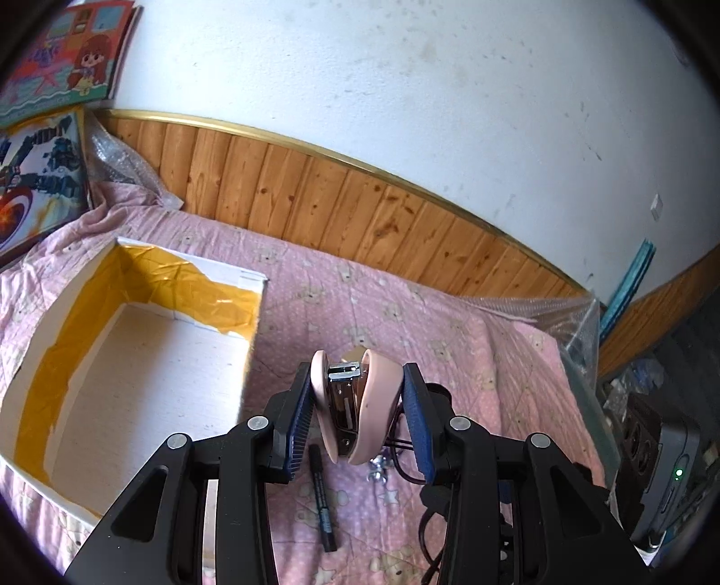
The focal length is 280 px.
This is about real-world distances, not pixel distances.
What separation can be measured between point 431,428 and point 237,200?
634mm

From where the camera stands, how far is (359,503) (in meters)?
0.256

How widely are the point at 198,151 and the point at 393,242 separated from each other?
51.3 centimetres

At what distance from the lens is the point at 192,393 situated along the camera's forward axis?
0.280 meters

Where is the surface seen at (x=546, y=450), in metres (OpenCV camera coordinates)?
(0.054, 0.043, 0.056)

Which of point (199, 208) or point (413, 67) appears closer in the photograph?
point (413, 67)

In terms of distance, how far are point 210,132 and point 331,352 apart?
0.527 meters

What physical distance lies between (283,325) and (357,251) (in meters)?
0.303

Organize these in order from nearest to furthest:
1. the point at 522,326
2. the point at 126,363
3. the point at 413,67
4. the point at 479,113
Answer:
the point at 126,363
the point at 413,67
the point at 479,113
the point at 522,326

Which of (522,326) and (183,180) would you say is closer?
(183,180)

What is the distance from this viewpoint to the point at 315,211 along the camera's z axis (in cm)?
60.0

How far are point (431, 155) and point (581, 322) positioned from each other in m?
0.828

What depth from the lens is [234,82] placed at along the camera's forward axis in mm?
407

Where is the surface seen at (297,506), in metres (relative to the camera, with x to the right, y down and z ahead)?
(-0.063, 0.221, 0.230)

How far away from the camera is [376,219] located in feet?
2.026

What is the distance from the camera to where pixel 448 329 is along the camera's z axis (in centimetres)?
61.4

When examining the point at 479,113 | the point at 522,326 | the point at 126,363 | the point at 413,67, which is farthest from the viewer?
the point at 522,326

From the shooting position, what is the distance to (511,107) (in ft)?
1.461

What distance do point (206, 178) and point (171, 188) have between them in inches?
4.15

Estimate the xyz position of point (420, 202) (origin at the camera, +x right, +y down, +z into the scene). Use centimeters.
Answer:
(14.7, -21.8, 59.2)

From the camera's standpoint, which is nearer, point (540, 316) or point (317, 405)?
point (317, 405)

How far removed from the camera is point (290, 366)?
1.241 ft

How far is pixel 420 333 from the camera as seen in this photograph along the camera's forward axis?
56.2 centimetres
